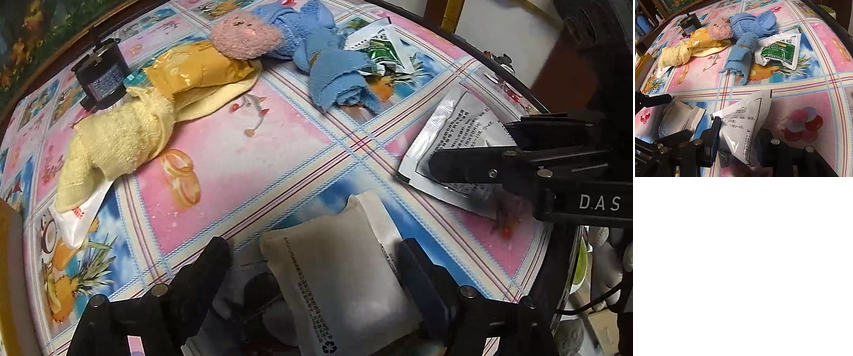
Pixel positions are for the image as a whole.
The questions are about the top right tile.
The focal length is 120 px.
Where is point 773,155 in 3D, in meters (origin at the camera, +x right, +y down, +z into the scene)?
(0.020, 0.045, 0.068)

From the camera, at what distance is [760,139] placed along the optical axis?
79mm

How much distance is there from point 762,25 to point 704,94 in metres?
0.150

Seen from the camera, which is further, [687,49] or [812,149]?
[687,49]

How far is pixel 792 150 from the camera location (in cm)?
7.0

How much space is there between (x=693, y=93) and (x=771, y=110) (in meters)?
0.124

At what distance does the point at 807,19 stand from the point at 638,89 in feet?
1.589

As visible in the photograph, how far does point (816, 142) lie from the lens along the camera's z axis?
92 millimetres

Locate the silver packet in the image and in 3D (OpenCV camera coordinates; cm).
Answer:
(745,129), at (0.1, 3.0, 8.1)

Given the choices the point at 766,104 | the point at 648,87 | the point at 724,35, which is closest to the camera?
the point at 766,104

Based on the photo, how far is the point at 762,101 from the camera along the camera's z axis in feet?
0.304

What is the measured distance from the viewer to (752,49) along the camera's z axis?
16.8cm

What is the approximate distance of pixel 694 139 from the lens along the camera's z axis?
0.132 metres

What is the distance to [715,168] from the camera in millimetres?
105

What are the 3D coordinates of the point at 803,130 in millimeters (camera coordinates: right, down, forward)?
(61, 43, 104)

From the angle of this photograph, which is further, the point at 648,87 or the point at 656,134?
the point at 648,87

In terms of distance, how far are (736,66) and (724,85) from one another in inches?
1.42

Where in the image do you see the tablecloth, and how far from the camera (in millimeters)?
(803, 82), 130 millimeters

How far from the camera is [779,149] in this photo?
0.068 metres
